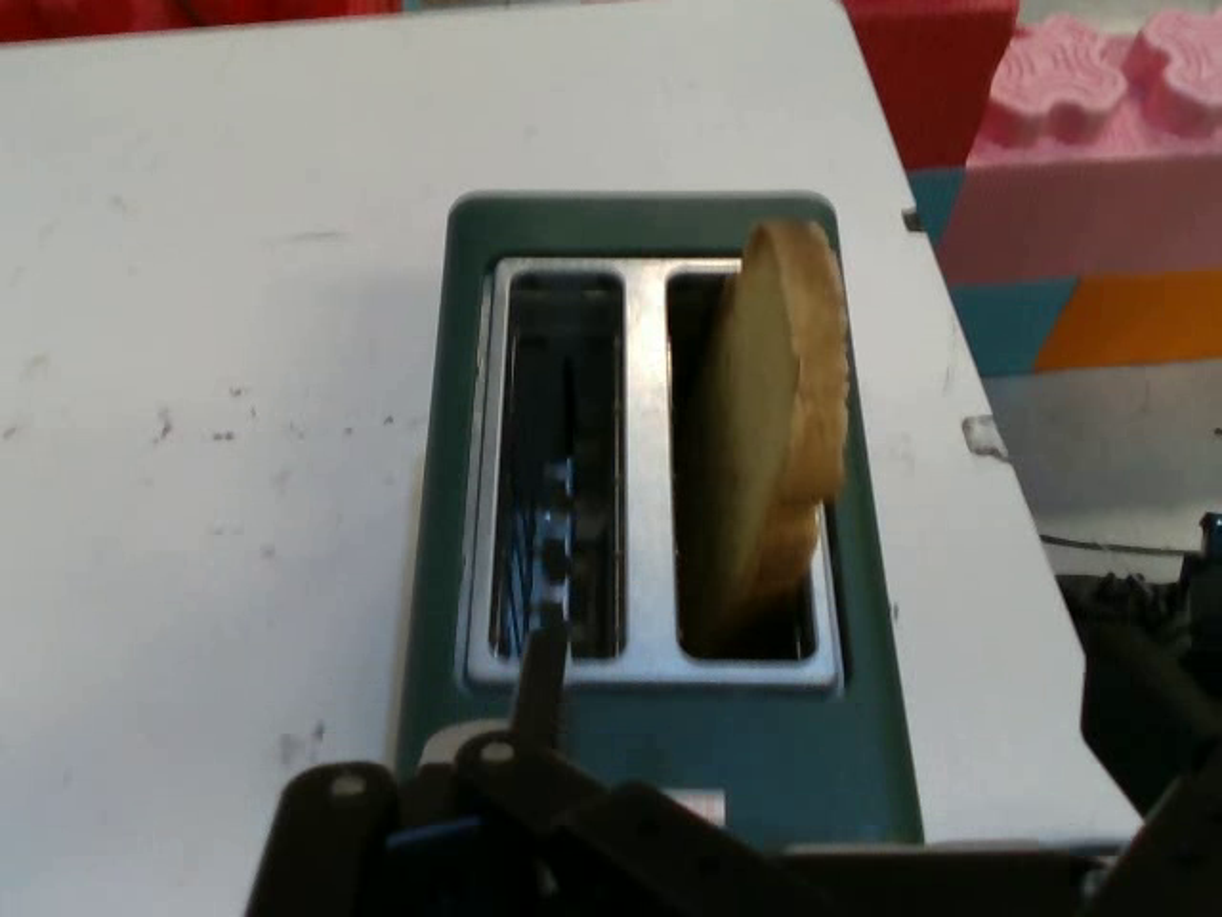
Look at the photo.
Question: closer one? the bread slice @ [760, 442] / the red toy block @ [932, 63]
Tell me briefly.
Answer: The bread slice is closer to the camera.

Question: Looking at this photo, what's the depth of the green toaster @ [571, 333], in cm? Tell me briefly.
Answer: The green toaster @ [571, 333] sits about 38.1 centimeters away.

